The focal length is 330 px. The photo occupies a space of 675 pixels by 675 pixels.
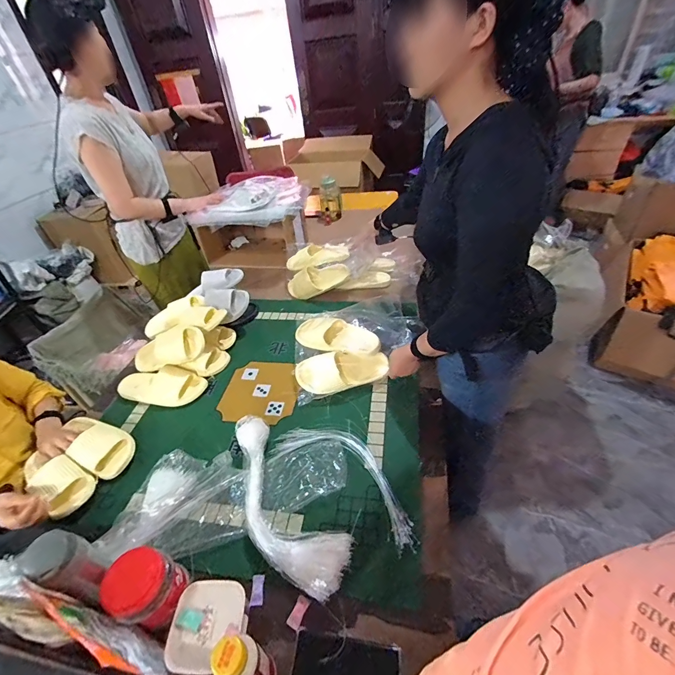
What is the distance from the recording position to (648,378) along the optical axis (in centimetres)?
167.8

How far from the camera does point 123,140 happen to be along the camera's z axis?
4.036 ft

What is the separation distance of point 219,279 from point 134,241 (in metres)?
0.544

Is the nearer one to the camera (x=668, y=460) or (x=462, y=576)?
(x=462, y=576)

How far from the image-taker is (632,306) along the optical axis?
1.543 m

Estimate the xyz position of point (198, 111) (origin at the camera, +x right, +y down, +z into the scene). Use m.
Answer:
(-0.662, -1.077, 1.591)

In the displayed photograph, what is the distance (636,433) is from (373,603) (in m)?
1.571

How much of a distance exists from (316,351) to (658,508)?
143.8 cm

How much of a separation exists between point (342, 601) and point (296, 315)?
31.82 inches

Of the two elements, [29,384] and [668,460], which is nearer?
[29,384]

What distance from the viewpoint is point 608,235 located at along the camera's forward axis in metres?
2.255

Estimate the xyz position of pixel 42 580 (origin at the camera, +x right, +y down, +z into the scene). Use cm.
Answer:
(-41.9, 34.7, 47.6)

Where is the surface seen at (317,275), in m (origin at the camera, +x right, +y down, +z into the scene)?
(-0.073, -0.225, 1.224)

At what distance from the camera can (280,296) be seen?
1.321 meters

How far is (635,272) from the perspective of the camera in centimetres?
165.5

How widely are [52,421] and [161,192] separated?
1.009m

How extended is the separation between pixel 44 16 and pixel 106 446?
129.7 cm

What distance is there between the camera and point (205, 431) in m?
0.868

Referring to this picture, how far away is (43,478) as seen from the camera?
0.750m

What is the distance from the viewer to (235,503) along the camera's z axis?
71.0 centimetres

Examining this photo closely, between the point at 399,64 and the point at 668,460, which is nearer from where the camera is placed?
the point at 399,64

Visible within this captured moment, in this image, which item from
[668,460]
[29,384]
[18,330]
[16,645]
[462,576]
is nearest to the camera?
[16,645]

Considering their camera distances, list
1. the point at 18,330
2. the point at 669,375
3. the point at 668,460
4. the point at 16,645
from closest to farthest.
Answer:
the point at 16,645 → the point at 668,460 → the point at 669,375 → the point at 18,330
